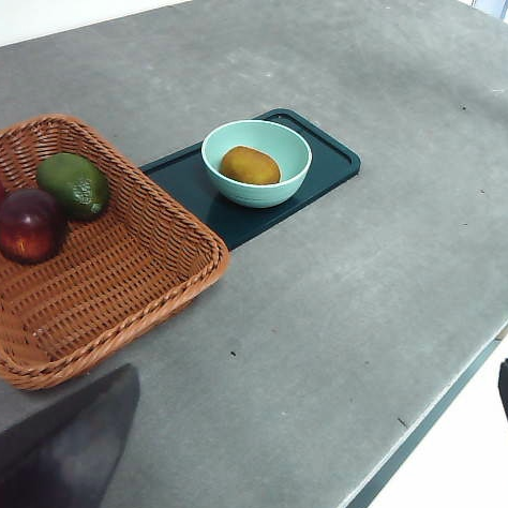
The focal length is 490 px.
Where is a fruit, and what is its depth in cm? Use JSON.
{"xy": [69, 176], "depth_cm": 46.9}
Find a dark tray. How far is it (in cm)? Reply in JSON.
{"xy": [178, 172], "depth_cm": 58.8}
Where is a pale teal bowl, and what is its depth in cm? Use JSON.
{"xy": [271, 138], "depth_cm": 58.7}
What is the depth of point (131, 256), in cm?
48.2
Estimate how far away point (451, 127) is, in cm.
73.5
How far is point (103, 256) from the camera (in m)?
0.477
